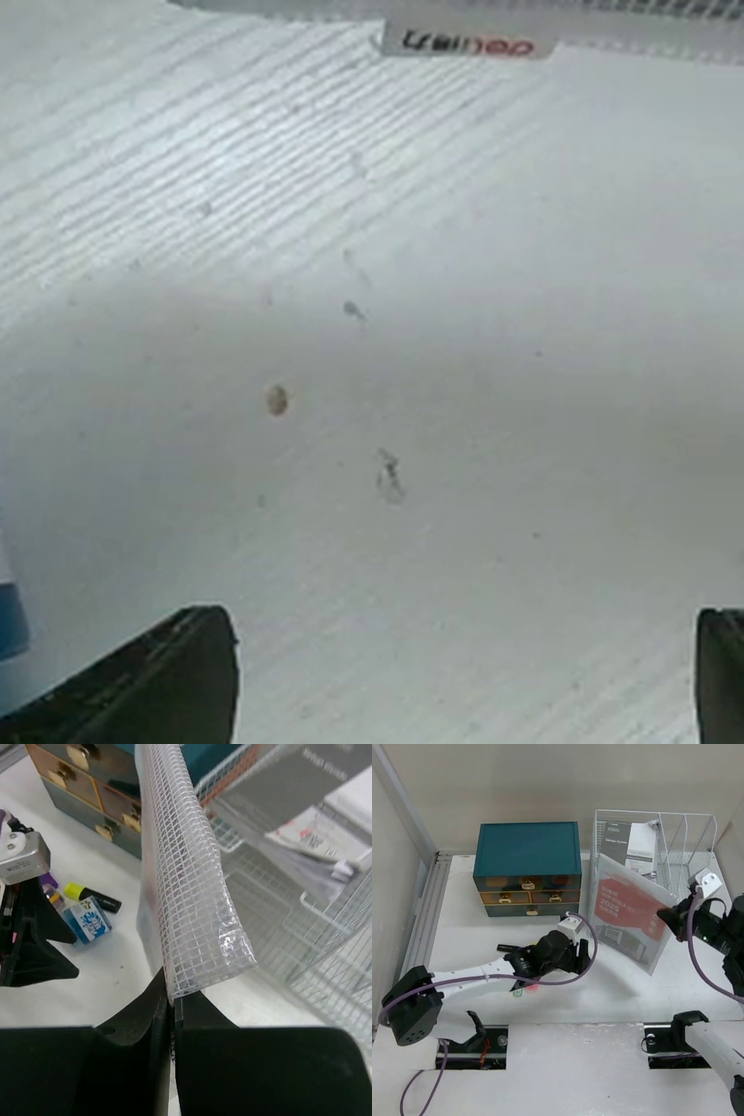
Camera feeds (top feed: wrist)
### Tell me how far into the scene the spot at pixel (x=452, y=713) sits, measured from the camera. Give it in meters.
0.247 m.

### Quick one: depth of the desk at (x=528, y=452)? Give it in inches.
10.2 in.

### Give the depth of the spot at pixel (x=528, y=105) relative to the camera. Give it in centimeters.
27.3 cm.

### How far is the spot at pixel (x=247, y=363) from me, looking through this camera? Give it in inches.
9.8 in.

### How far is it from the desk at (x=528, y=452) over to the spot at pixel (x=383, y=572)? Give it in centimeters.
4.0 cm.

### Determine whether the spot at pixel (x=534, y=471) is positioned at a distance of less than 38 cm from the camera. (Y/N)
Y.

